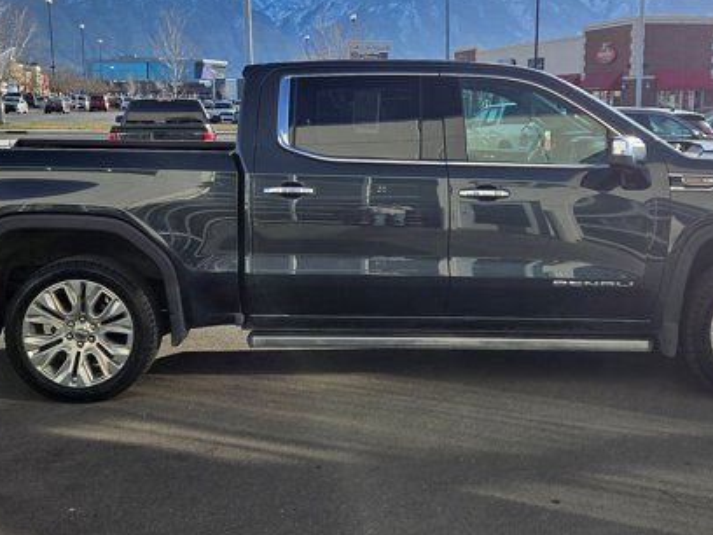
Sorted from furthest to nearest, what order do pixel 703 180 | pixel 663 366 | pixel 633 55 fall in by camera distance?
pixel 633 55 → pixel 663 366 → pixel 703 180

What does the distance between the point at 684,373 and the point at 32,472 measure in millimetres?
3918

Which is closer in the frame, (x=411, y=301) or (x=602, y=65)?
(x=411, y=301)

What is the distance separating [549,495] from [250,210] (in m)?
2.19

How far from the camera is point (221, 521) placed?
135 inches

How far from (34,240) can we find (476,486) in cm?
290

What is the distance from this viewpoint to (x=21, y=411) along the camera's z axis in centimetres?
470

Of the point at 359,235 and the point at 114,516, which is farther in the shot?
the point at 359,235

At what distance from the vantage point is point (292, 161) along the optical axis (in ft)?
14.9

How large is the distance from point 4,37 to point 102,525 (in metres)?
58.5

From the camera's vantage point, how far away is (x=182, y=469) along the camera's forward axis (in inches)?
155

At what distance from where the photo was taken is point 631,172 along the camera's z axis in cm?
445

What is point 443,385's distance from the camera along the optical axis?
498 centimetres

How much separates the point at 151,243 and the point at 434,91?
1.85m

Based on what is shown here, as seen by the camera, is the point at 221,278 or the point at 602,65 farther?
the point at 602,65

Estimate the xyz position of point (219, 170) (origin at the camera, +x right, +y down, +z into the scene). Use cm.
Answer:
(-78, -55, 454)

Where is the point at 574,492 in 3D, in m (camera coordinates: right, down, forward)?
(0.98, 1.01, 3.63)

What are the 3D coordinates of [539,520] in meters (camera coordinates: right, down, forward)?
(0.77, 1.05, 3.40)

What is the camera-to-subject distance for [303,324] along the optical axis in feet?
15.4

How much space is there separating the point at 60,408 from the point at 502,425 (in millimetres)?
2521

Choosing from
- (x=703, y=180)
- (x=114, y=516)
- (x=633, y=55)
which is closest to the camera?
(x=114, y=516)

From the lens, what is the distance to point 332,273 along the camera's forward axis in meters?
4.56

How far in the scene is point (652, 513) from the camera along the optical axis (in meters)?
3.43
